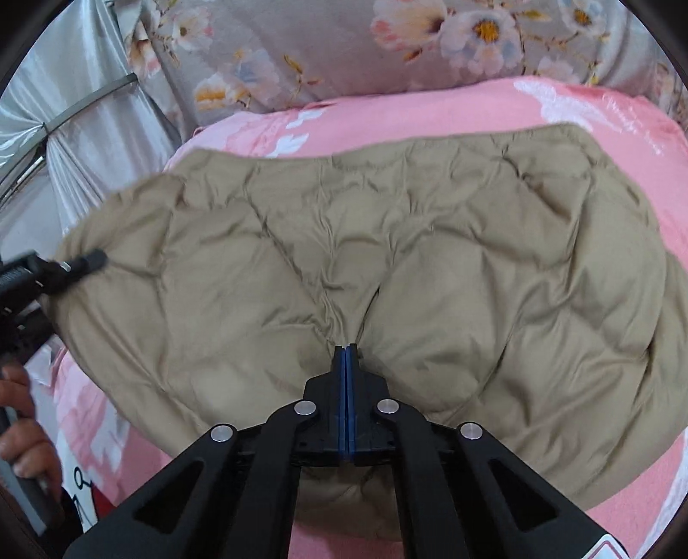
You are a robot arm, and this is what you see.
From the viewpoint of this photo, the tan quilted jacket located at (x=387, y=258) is 16 centimetres away.
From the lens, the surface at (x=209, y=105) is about 57 centimetres away.
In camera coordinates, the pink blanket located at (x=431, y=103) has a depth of 40 centimetres.
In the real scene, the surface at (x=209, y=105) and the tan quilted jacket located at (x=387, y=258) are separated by 79 centimetres, point to point.
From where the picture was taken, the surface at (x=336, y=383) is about 10 centimetres away.
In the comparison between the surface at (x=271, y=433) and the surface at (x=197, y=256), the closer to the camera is the surface at (x=271, y=433).
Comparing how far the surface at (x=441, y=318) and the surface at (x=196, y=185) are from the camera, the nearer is the surface at (x=441, y=318).
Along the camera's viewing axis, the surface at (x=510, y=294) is 12 centimetres out.
